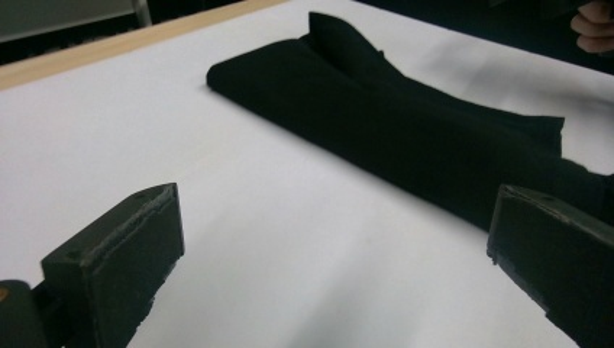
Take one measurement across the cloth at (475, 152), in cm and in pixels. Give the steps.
Actual span ~ 31.5 cm
Endpoints: (251, 52), (600, 208)
Apparent span = sqrt((600 - 251)**2 + (208 - 52)**2) = 382 px
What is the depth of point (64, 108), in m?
0.269
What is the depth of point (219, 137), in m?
0.259
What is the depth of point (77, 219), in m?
0.191
